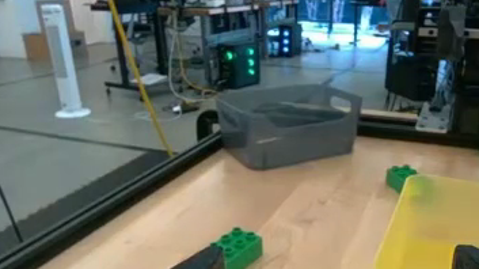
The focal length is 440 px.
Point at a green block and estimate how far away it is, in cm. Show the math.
Pixel: (240, 245)
Endpoints: (225, 233), (248, 265)
Size in the image = √((248 − 225)² + (265 − 233)²) = 39 px
Real size ≈ 3.6 cm
Depth = focal length × real size ÷ size in the image = 440 × 3.6 ÷ 39 = 40.6 cm
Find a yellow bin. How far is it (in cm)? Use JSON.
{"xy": [455, 212], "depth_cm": 41.4}
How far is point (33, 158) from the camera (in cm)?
286.4
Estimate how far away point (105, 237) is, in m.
0.435
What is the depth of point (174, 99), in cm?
403.6
